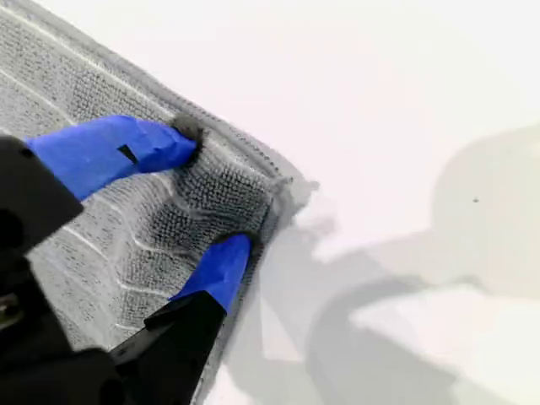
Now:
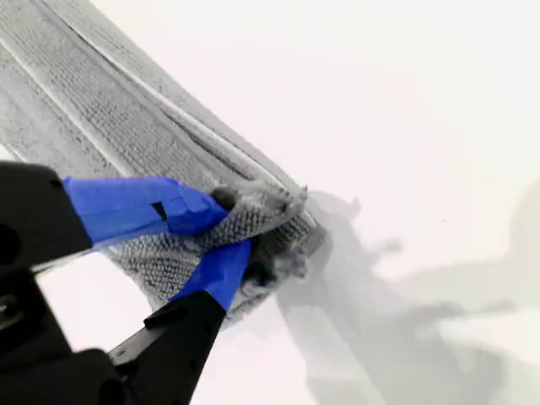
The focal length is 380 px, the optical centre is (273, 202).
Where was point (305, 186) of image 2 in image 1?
hidden
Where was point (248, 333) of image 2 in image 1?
out of view
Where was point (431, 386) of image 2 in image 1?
out of view
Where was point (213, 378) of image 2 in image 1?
out of view
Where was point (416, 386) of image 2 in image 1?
out of view
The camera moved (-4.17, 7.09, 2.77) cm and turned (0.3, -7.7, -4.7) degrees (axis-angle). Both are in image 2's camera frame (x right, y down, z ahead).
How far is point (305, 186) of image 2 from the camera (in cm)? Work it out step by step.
Match in image 1: hidden, so can't triangulate
Depth by eye ≈ 15.6 cm
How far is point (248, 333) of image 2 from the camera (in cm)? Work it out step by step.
Match in image 1: out of view, so can't triangulate
Depth by eye ≈ 19.0 cm
